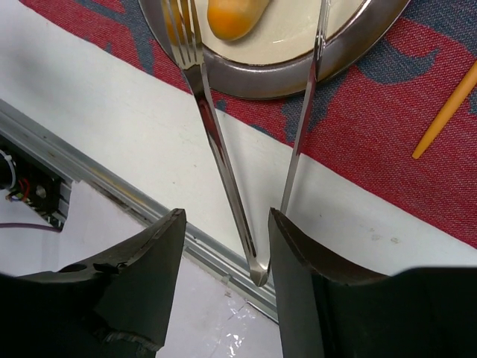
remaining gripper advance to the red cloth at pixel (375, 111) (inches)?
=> About 3.9 inches.
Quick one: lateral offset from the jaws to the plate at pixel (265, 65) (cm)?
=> About 2.7 centimeters to the right, I think.
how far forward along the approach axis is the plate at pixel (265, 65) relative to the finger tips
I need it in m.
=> That'd be 0.134 meters.
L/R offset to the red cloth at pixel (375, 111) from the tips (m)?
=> Around 0.108 meters to the right.
